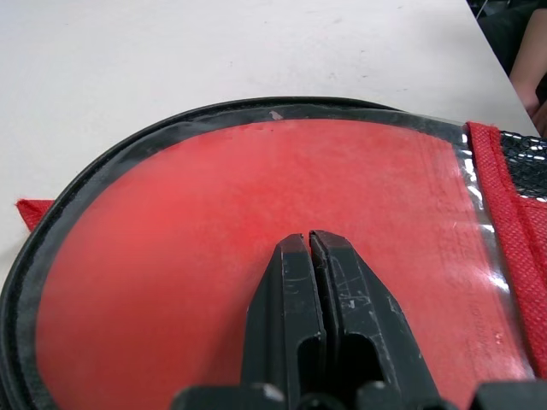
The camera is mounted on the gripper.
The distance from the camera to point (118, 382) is 87 mm.
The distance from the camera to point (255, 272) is 106 mm.
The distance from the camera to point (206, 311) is 98 mm.
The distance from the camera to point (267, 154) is 138 mm.
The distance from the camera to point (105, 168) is 134 mm.
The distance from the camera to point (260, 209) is 121 mm.
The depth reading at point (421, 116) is 147 mm.
